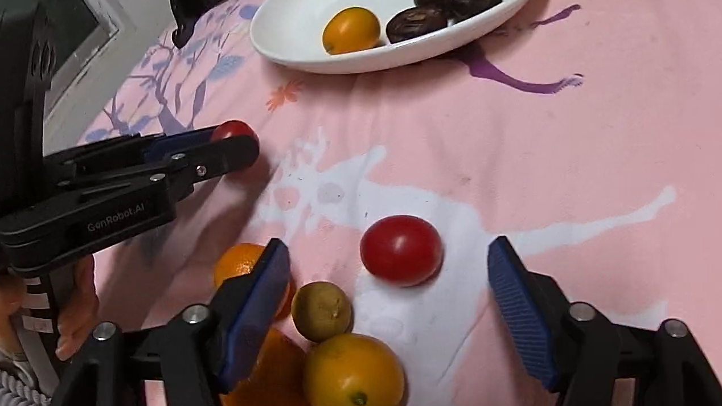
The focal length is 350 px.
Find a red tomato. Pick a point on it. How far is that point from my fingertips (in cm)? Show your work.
Where the fingertips would meet: at (394, 250), depth ≈ 12.9 cm
Red tomato: at (400, 250), depth ≈ 12.6 cm
Ahead = object depth − fingertip depth = 12.6 − 12.9 = -0.3 cm
Right of the fingertips ≈ 0.2 cm
Down from the fingertips ≈ -0.1 cm
Straight-line distance = √(ahead² + right² + down²) = √((-0.3)² + 0.2² + (-0.1)²) = 0.4 cm
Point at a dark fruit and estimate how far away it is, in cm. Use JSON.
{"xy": [416, 21], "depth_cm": 20.5}
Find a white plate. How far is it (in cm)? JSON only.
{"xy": [286, 29], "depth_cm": 29.2}
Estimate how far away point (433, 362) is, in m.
0.114
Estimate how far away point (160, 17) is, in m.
1.101
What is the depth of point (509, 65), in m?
0.196
